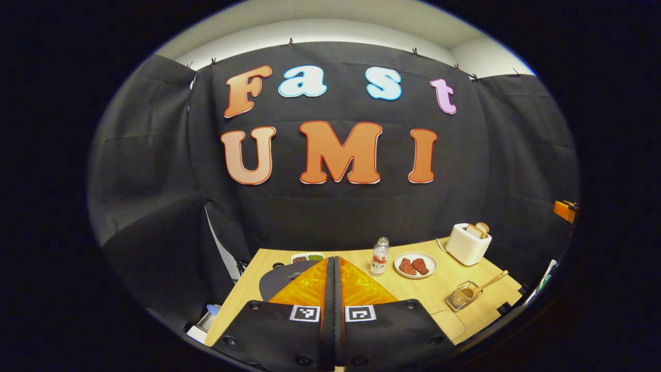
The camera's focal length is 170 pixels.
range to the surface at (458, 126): 68 centimetres
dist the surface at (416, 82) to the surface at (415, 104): 17 centimetres
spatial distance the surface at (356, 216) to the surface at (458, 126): 84 centimetres
